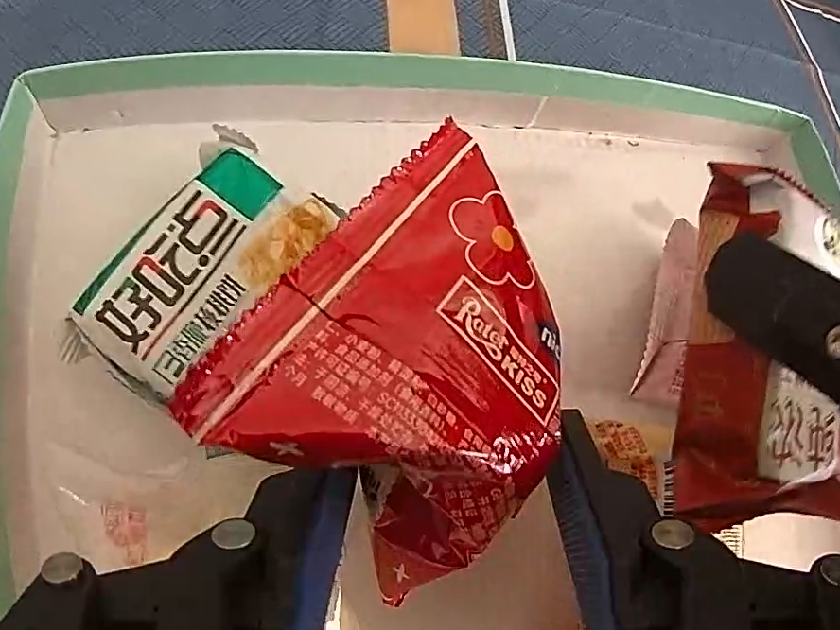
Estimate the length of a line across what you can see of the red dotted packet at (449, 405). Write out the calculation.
True size ≈ 5.3 cm
Edge pixels: (304, 259), (532, 490)
Size in pixels = sqrt((532 - 304)^2 + (490 - 259)^2) = 325 px
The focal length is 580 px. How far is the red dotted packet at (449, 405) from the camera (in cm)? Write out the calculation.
Depth = focal length * true size / size in pixels = 580 * 5.3 / 325 = 9.5 cm
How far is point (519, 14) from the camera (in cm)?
21.1
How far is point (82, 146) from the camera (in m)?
0.151
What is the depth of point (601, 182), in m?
0.198
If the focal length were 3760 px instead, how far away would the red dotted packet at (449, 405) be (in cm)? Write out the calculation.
Depth = focal length * true size / size in pixels = 3760 * 5.3 / 325 = 61.3 cm
